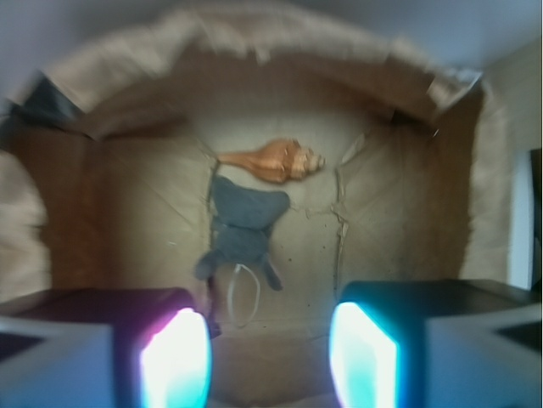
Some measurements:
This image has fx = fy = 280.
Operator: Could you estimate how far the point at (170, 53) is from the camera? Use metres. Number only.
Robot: 0.111
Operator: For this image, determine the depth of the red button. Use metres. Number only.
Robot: Not in view.
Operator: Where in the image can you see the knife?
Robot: Not found.
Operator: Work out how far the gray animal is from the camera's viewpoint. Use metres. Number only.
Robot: 0.208
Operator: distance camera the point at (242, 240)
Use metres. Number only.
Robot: 0.208
